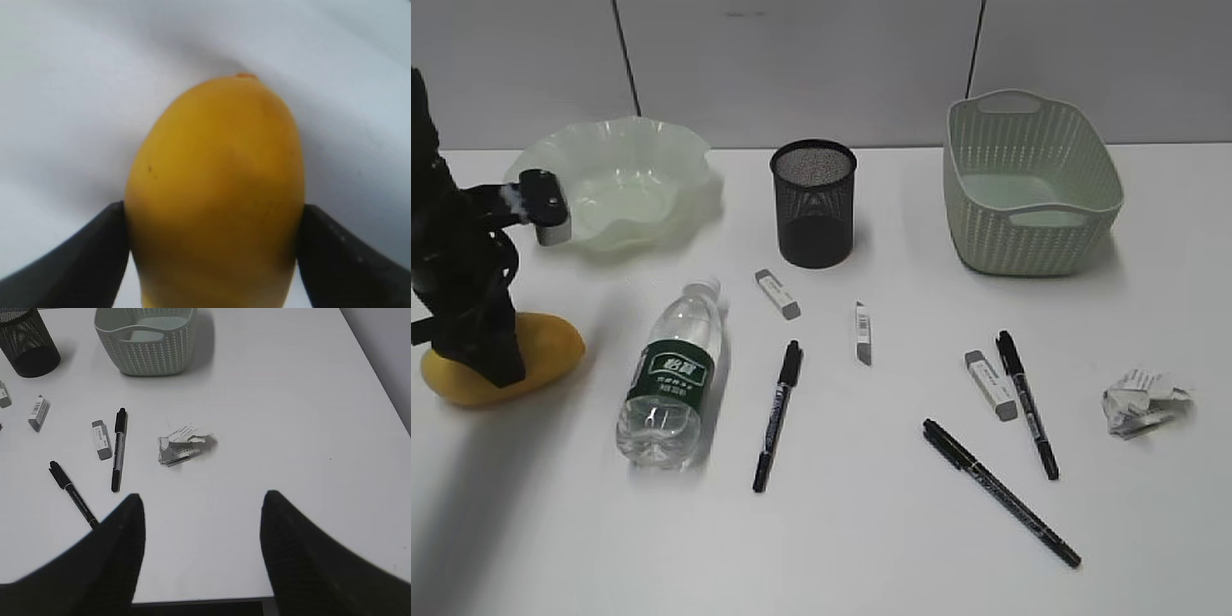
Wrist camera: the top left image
Current distance from fingertips to the smooth oval yellow-orange mango @ (218, 192), in centimeters? Digits only.
3.4
